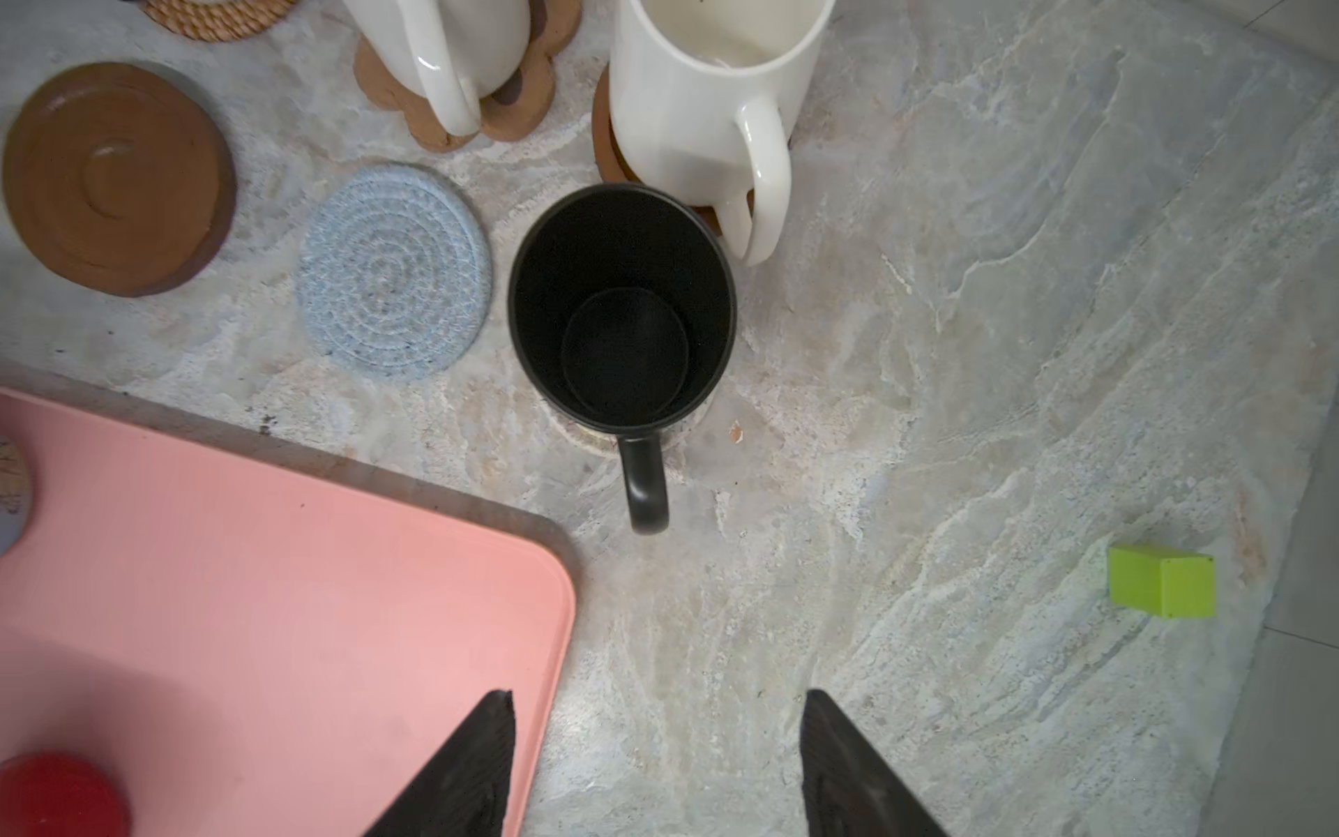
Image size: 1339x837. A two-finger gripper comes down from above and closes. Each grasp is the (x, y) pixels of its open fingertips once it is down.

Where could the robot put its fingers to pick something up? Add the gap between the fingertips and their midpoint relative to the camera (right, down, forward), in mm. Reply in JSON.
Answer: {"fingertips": [[543, 363], [704, 356]], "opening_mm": 90, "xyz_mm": [-13, -47, 263]}

